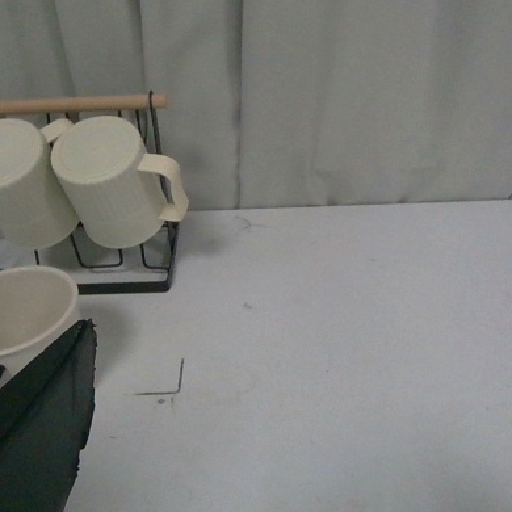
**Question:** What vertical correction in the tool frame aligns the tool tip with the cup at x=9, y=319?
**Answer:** down by 216 millimeters

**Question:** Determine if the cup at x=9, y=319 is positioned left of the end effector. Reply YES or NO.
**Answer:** YES

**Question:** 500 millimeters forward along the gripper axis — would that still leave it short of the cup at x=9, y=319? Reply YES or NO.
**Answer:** NO

